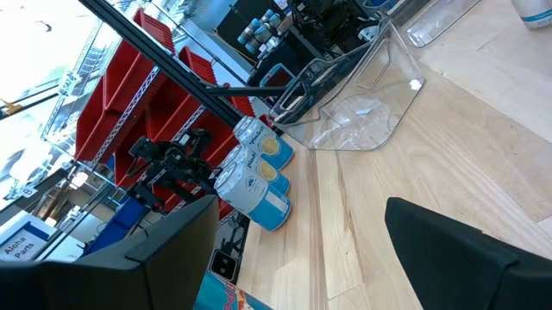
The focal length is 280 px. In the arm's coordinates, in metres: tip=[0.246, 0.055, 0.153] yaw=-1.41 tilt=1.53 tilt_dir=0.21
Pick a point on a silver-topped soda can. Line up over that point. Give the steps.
Silver-topped soda can: at (246, 190)
Going straight down, the gripper lands: below the picture
Error right in the picture ≈ -0.160 m
Error up in the picture ≈ 0.276 m
Picture right, in the arm's axes = (cos(yaw), sin(yaw)) = (cos(-1.41), sin(-1.41)) = (0.160, -0.987)
Picture up, in the arm's axes = (-sin(yaw), cos(yaw)) = (0.987, 0.160)
Move = error right × picture right + error up × picture up = -0.160 × (0.160, -0.987) + 0.276 × (0.987, 0.160) = (0.247, 0.202) m
New position = tip + move = (0.246, 0.055) + (0.247, 0.202) = (0.493, 0.257) m
Distance to move = √(0.247² + 0.202²) = 0.319 m
Lined up to begin with (within 0.02 m)? 0.319 ≥ 0.02, so no
